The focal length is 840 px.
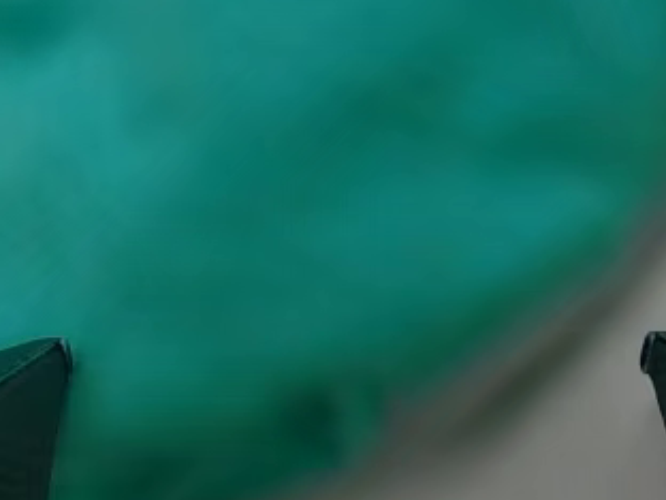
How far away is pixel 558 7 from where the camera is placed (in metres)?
0.09

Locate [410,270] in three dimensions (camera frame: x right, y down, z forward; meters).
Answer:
(0.008, 0.002, 0.086)

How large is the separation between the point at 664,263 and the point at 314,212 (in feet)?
0.15

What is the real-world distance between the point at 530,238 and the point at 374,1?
2.9 cm

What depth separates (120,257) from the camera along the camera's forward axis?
0.291ft

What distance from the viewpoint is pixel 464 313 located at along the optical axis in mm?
90

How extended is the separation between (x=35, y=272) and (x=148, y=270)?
15mm

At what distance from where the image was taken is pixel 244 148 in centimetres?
8.3

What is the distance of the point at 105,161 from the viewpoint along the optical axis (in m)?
0.09

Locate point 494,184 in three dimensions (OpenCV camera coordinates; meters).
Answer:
(0.016, -0.007, 0.088)

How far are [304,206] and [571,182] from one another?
0.097 ft

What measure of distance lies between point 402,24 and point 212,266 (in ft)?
0.10

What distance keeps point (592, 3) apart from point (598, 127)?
0.01 meters

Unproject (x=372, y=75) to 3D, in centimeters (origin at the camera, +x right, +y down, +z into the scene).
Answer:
(0.4, -1.7, 8.2)

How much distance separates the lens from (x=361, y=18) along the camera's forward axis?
0.08m

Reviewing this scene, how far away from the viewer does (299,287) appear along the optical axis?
85mm

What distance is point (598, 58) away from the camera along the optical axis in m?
0.09

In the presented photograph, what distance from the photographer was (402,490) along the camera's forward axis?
0.372ft
